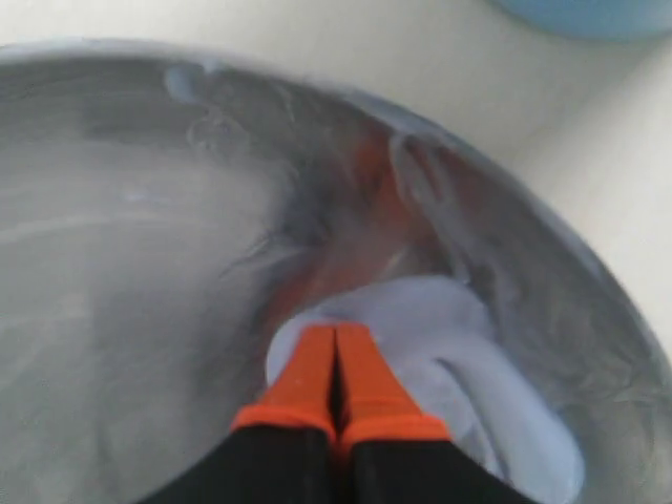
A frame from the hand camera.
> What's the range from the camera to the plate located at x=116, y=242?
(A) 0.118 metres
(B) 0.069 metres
A
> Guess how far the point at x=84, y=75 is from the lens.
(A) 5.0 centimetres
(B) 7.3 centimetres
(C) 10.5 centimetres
C
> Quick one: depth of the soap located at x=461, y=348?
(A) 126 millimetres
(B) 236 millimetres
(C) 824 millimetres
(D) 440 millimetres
A
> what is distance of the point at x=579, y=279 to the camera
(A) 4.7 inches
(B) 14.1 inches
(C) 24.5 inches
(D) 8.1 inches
A
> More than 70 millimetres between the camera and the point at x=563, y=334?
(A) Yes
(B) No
A
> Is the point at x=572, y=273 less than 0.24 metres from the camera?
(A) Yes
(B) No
A
